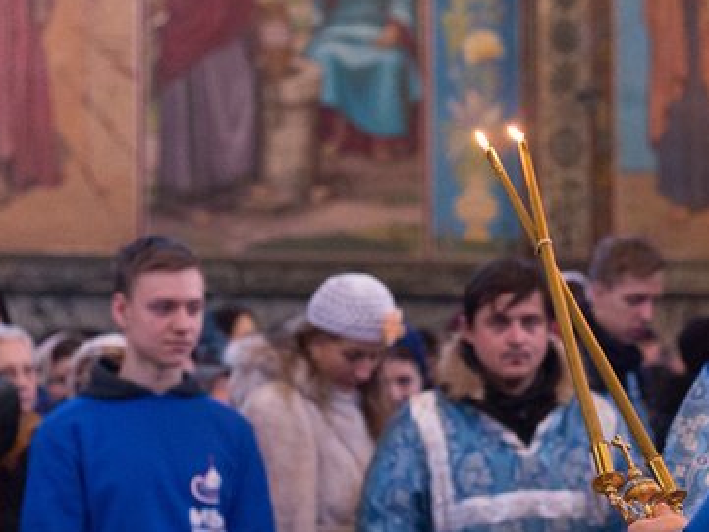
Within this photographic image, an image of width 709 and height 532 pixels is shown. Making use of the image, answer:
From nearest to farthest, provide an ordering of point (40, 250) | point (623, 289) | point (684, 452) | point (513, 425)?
point (684, 452) < point (513, 425) < point (623, 289) < point (40, 250)

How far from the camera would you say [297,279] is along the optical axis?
12281mm

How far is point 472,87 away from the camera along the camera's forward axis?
12862 mm

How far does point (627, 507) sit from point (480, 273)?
8.34 feet

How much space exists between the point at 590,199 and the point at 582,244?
285mm

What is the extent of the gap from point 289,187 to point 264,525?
7.09 m

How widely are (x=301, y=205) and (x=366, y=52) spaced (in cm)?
103

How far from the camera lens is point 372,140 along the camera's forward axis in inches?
501

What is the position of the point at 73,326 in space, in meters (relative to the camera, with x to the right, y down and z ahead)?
(-1.54, 0.34, 11.67)

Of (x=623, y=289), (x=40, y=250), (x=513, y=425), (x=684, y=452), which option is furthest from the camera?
(x=40, y=250)

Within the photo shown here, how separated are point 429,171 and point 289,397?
698 centimetres

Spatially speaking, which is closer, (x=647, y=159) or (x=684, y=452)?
(x=684, y=452)

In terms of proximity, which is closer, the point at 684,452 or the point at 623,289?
the point at 684,452

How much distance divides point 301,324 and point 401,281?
6.48 metres

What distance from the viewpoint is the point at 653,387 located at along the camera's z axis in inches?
279

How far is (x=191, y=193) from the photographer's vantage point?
12.3 m

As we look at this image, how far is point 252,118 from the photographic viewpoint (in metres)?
12.5

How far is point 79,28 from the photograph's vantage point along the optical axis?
12.2 meters

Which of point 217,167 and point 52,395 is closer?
point 52,395

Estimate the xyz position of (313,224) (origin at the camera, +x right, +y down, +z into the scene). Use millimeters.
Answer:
(-244, -245, 12517)

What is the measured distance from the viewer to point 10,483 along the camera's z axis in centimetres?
597

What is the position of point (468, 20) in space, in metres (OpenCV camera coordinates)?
(0.70, -1.51, 12.90)

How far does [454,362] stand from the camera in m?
5.58
